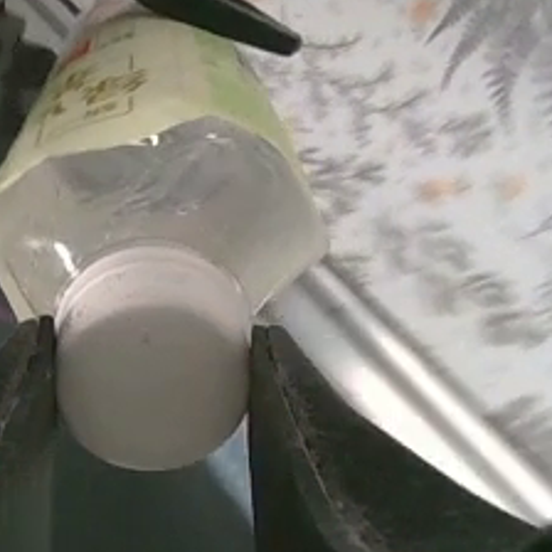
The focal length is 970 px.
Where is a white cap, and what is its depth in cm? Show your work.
Location: (151, 319)
Edges: (155, 245), (155, 469)
Size in pixels = 469 − 245 = 224 px
Real size ≈ 3.4 cm
Distance = focal length × real size / size in pixels = 970 × 3.4 / 224 = 14.7 cm
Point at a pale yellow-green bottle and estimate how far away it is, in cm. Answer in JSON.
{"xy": [146, 213], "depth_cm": 17.2}
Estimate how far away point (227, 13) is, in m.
0.261
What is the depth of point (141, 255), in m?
0.145
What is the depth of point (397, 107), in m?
0.507
